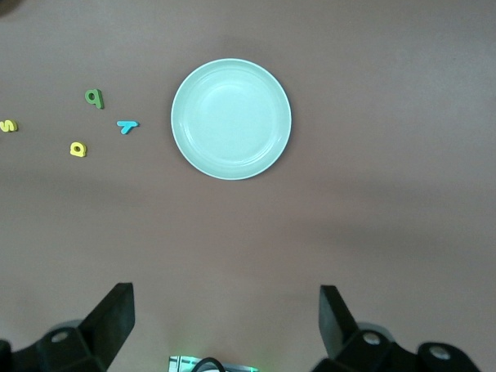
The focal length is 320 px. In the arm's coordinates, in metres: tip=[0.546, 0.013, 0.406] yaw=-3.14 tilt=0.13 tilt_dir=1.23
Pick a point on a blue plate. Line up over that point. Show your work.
Blue plate: at (230, 120)
Where the gripper would land: (251, 157)
Error right in the image ≈ -0.035 m
Error up in the image ≈ 0.065 m
Image right, in the arm's axes = (cos(yaw), sin(yaw)) = (cos(-3.14), sin(-3.14)) = (-1.000, -0.002)
Image up, in the arm's axes = (-sin(yaw), cos(yaw)) = (0.002, -1.000)
Move = error right · image right + error up · image up = -0.035 · (-1.000, -0.002) + 0.065 · (0.002, -1.000) = (0.035, -0.065) m
New position = tip + move = (0.546, 0.013) + (0.035, -0.065) = (0.581, -0.052) m
Distance to move = √(0.035² + (-0.065)²) = 0.074 m
Lined up already (within 0.02 m)? 0.074 ≥ 0.02, so no
